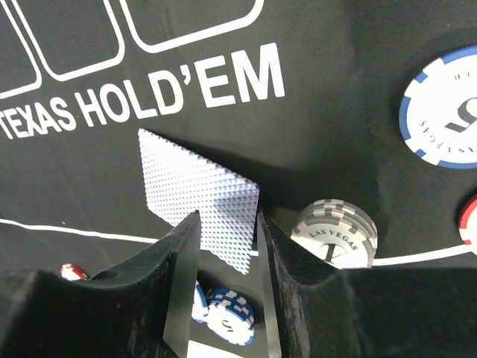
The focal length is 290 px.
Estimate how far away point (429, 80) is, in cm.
9.9
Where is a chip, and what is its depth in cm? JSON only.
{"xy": [437, 110], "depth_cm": 10.2}
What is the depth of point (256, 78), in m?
0.13
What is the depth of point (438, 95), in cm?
10.0
